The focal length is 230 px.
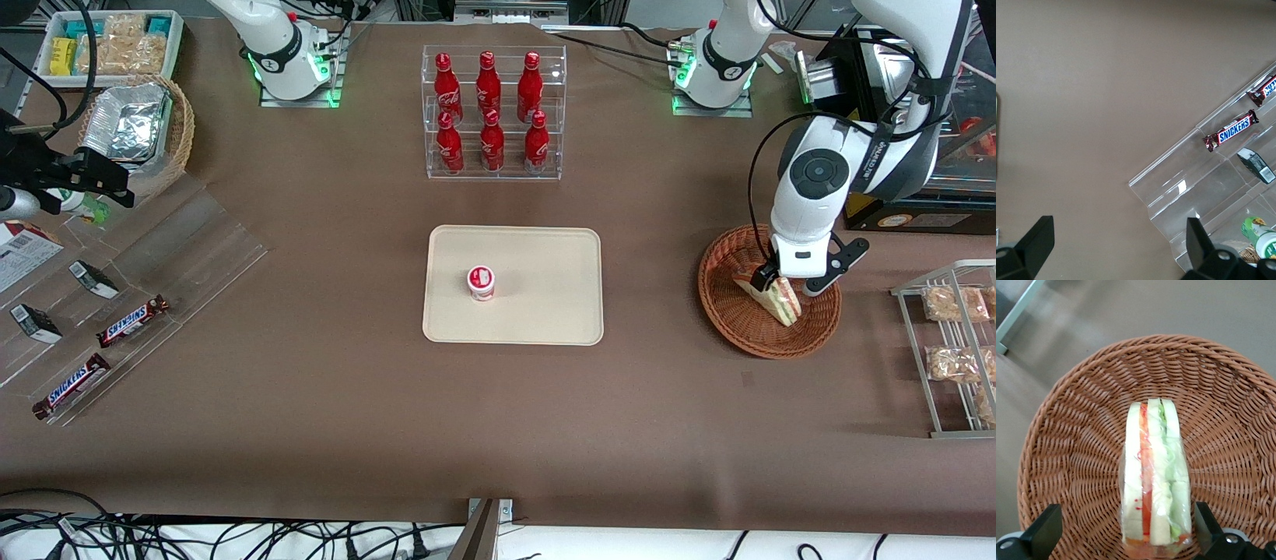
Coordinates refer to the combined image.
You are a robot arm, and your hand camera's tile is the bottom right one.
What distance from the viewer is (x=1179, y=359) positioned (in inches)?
9.40

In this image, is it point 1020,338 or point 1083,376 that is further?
point 1020,338

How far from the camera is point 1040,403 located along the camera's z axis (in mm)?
324

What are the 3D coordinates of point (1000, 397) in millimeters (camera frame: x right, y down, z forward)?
(-202, -33, 342)

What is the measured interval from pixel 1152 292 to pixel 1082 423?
0.202 meters

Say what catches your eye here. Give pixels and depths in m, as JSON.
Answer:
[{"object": "sandwich", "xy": [1157, 478], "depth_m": 0.167}, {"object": "basket", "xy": [1247, 426], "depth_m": 0.239}]

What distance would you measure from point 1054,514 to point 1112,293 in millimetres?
308

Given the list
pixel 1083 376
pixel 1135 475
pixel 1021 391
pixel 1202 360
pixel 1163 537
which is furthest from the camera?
pixel 1021 391

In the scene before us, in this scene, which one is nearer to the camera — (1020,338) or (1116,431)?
(1116,431)

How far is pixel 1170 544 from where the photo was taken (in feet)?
0.477

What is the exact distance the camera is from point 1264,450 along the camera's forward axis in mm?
223

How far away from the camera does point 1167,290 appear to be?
306 millimetres

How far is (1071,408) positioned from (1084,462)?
68 millimetres

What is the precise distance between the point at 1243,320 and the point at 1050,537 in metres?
0.300

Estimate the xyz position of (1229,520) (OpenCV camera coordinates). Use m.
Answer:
(0.096, 0.104, 0.227)

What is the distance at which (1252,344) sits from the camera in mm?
267

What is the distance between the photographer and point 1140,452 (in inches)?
7.43

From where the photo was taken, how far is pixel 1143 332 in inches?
11.97
